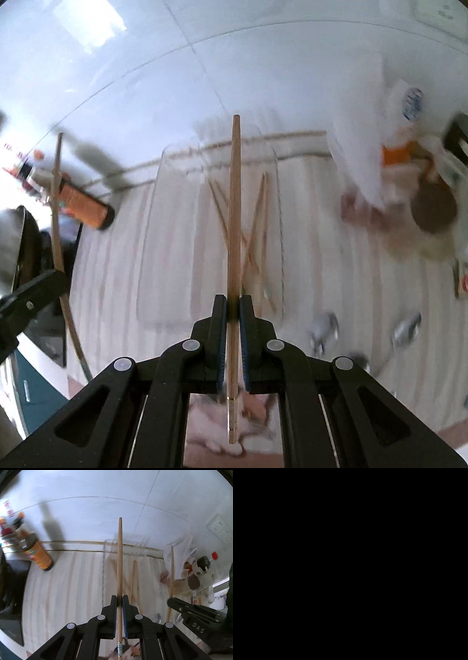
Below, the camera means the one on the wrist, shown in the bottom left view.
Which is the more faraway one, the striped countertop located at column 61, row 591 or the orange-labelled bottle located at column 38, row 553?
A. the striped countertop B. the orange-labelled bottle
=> A
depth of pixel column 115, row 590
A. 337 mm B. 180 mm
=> A
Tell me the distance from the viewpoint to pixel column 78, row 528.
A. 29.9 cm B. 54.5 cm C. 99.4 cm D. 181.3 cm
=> A
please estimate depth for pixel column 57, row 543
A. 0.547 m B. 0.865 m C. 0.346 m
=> C
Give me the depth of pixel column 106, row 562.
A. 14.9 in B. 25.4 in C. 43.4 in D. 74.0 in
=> A
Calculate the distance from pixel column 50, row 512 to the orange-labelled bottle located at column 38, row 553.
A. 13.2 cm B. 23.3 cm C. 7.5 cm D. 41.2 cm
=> A
